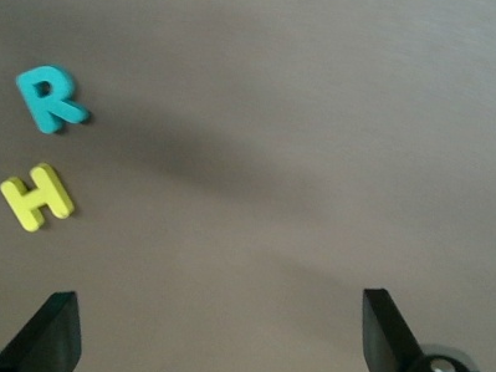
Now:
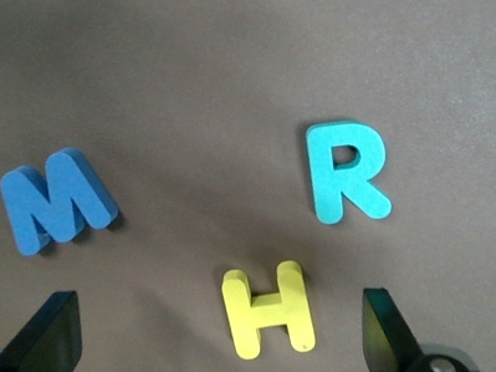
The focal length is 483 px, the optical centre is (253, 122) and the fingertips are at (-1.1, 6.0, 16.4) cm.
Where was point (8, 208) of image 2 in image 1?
out of view
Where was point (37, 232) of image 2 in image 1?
out of view
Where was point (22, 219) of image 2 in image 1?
out of view
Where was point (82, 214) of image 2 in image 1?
out of view
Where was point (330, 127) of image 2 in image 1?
[27, 72]
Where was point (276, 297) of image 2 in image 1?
[36, 187]
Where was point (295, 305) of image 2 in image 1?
[47, 189]
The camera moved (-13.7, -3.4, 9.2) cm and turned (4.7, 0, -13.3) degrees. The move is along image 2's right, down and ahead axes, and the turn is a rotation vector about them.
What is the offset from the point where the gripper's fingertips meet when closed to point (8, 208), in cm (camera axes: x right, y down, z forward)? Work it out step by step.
Match in image 1: out of view, so can't triangulate
Depth by eye ≈ 17.4 cm
Right of the camera = (x - centre x) * depth / focal length = (8 - 253) * 17.4 / 483 = -8.8 cm
Down from the camera = (y - centre y) * depth / focal length = (208 - 122) * 17.4 / 483 = 3.1 cm
Offset = (right, down, depth) - fingertips = (-8.8, 3.1, 17.4) - (-1.1, 6.0, 16.4) = (-7.7, -2.9, 1.0) cm
If I closed now, would that point be between the fingertips? no
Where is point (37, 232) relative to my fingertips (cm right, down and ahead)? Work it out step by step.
Match in image 1: out of view, so can't triangulate
Depth by eye ≈ 17.5 cm
Right of the camera = (x - centre x) * depth / focal length = (37 - 253) * 17.5 / 483 = -7.8 cm
Down from the camera = (y - centre y) * depth / focal length = (232 - 122) * 17.5 / 483 = 4.0 cm
Offset = (right, down, depth) - fingertips = (-7.8, 4.0, 17.5) - (-1.1, 6.0, 16.4) = (-6.7, -2.0, 1.1) cm
If I closed now, would that point be between the fingertips? no
